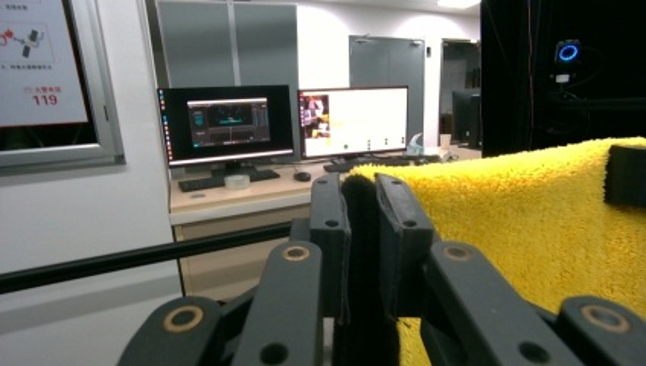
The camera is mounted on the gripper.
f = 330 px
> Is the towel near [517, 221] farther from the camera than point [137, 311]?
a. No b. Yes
a.
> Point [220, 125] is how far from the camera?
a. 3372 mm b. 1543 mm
b.
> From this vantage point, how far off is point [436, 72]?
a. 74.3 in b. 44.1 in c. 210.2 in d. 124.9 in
c.
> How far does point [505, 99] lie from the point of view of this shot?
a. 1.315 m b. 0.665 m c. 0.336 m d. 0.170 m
a.
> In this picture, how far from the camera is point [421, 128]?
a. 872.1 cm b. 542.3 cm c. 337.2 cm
b.
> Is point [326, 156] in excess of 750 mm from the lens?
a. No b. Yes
b.
